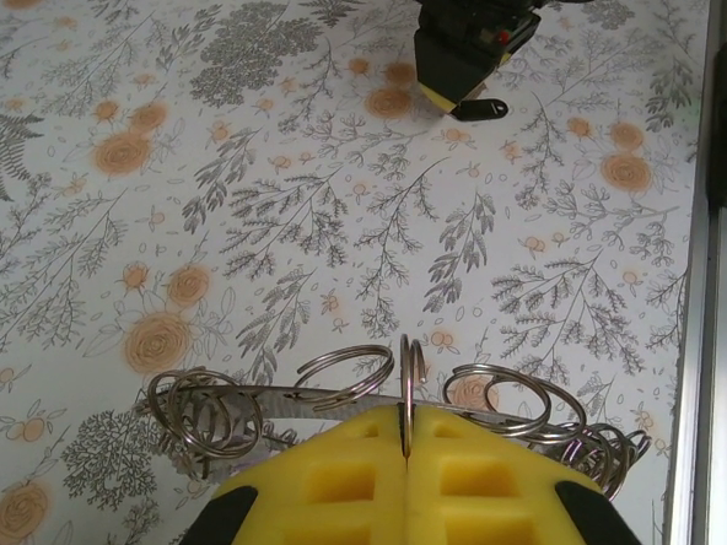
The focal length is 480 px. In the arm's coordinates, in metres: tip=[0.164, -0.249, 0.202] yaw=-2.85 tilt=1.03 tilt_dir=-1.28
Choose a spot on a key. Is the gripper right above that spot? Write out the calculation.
Key: pixel (482, 109)
Where the gripper would land: (405, 516)
Offset right in the picture ≈ 0.068 m
Offset up in the picture ≈ 0.301 m
Picture right, in the arm's axes = (cos(yaw), sin(yaw)) = (cos(-2.85), sin(-2.85)) = (-0.958, -0.287)
Picture up, in the arm's axes = (-sin(yaw), cos(yaw)) = (0.287, -0.958)
Move = offset right × picture right + offset up × picture up = 0.068 × (-0.958, -0.287) + 0.301 × (0.287, -0.958) = (0.021, -0.308) m
Goal = tip + move = (0.164, -0.249) + (0.021, -0.308) = (0.185, -0.557) m
Length of the move = √(0.021² + (-0.308)²) = 0.309 m
Lined up (within 0.02 m)? 0.309 ≥ 0.02, so no
